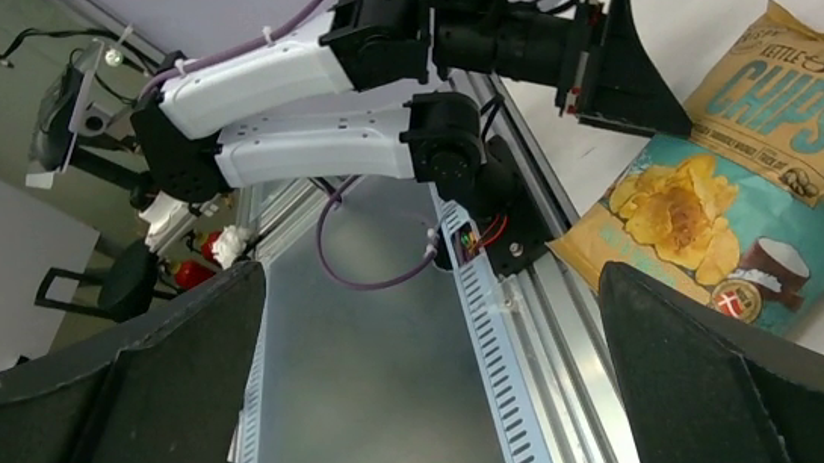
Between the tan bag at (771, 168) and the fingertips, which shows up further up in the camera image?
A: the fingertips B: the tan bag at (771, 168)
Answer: B
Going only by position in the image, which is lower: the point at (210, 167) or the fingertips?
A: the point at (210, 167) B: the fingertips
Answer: B
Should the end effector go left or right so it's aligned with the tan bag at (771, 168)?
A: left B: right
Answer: B
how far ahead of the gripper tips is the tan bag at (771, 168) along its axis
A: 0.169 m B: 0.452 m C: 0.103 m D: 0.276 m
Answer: A
